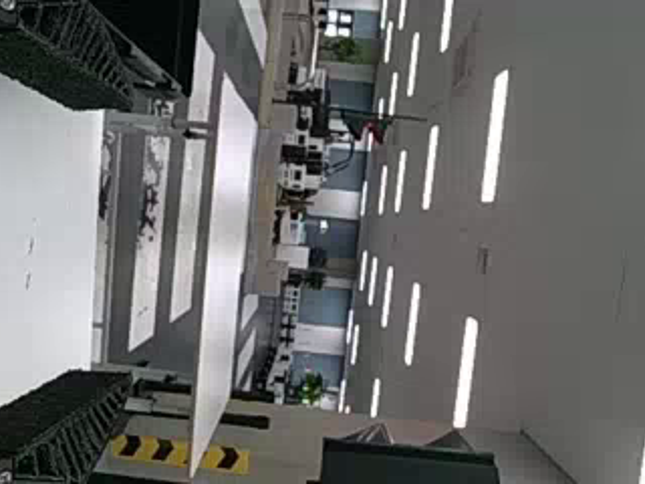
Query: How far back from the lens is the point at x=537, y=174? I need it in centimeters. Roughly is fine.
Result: 351 cm
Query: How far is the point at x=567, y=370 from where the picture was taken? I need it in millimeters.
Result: 2827 mm
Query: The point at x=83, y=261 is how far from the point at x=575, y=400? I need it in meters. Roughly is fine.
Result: 2.97 m
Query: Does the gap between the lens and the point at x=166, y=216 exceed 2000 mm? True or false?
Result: true
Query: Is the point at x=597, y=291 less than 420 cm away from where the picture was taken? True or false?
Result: true
